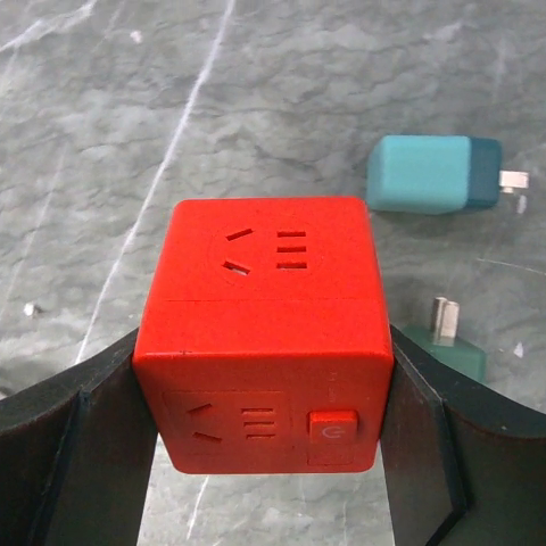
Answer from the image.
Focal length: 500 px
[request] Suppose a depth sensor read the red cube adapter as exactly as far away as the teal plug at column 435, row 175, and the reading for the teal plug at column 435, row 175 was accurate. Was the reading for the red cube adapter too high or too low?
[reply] too high
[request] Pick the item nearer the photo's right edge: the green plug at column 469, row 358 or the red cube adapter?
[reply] the green plug
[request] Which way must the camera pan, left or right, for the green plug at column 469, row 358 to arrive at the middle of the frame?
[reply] right
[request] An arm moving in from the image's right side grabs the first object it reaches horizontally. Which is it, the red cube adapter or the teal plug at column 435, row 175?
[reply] the teal plug
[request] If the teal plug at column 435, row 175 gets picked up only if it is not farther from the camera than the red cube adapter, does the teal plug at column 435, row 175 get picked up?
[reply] no
